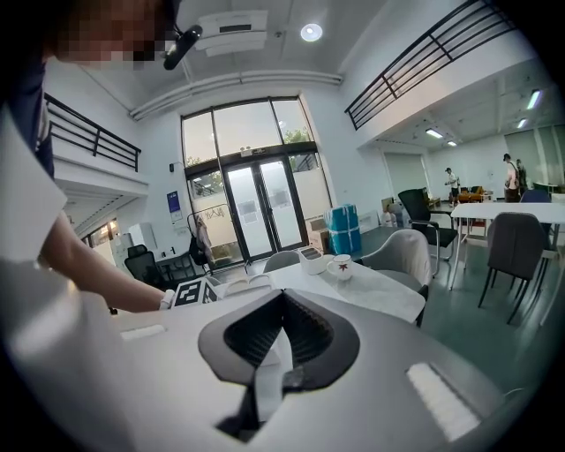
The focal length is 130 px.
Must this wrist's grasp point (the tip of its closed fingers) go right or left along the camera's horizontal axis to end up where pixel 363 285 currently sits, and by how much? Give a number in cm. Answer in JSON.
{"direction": "right", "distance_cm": 29.3}

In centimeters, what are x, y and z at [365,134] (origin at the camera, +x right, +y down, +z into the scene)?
(200.2, -223.2, 266.8)

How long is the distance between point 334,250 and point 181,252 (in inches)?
129.43

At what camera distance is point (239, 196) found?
3.022 meters

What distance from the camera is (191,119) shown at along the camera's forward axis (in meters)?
2.570

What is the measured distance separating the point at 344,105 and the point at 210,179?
4.254 meters

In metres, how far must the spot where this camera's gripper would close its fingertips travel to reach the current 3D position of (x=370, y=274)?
0.524

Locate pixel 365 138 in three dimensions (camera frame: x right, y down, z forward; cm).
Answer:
(202.3, -214.4, 269.1)

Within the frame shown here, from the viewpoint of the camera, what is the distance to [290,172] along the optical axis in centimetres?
316.0

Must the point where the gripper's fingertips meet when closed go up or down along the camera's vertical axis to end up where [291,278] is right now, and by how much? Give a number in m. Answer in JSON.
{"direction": "down", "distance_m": 0.217}

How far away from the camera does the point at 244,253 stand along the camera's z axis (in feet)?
10.147

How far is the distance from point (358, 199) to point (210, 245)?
3.798m

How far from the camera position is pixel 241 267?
9.689 ft

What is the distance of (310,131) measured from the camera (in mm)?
3148

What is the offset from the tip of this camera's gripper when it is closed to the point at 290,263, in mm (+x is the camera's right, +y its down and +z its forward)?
(53, 249, 885)

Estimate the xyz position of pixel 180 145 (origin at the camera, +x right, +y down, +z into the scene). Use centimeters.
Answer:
(-255.4, -193.1, 249.2)

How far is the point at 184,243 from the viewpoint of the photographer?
2.537 m

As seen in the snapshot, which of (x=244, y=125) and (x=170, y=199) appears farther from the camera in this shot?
(x=244, y=125)

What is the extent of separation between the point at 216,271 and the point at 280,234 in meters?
1.812

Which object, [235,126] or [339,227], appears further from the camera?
[235,126]

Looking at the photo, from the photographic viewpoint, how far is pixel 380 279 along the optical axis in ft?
1.367

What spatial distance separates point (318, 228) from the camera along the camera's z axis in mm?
2916

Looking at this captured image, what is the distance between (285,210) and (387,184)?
3.176m

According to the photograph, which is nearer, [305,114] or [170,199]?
[170,199]

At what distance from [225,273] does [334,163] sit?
12.101ft
